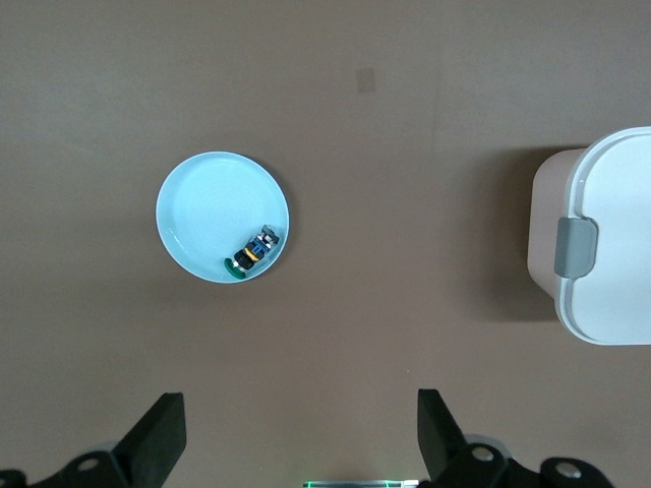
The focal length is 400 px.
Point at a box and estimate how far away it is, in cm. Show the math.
Position in the image: (610, 245)
Edge pixels: (588, 146), (588, 343)
Size in pixels = 343 - 146 = 197 px
Physical size ≈ 21.6 cm
Depth = focal length · physical size / size in pixels = 400 · 21.6 / 197 = 43.9 cm
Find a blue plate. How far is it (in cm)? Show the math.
Position in the image: (194, 218)
Edge pixels: (156, 217), (289, 217)
Size in pixels = 289 - 156 = 133 px
Physical size ≈ 18.8 cm
Depth = focal length · physical size / size in pixels = 400 · 18.8 / 133 = 56.5 cm
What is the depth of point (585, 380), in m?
0.62
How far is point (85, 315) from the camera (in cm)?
60.6
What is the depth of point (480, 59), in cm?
50.9
